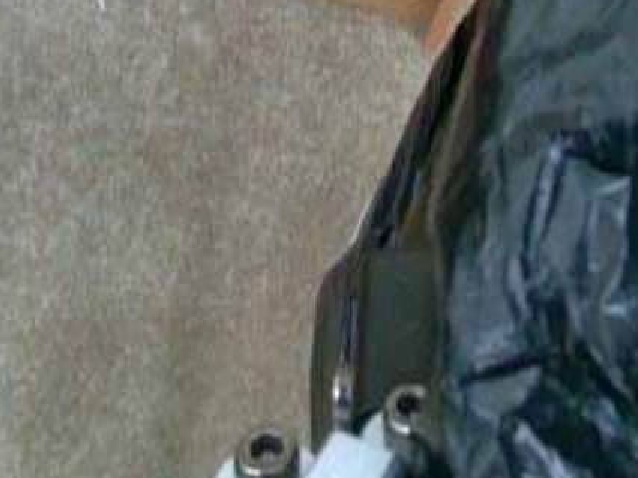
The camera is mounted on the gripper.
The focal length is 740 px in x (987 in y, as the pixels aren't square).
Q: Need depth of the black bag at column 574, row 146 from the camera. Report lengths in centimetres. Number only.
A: 7.2
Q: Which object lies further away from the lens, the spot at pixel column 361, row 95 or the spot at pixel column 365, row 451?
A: spot at pixel column 361, row 95
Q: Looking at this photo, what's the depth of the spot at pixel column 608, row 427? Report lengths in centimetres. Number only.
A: 7.0
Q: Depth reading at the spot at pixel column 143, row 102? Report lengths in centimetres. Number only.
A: 52.2
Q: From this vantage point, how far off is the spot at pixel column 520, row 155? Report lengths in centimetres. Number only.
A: 7.4
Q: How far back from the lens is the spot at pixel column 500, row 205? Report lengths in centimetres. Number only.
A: 7.4
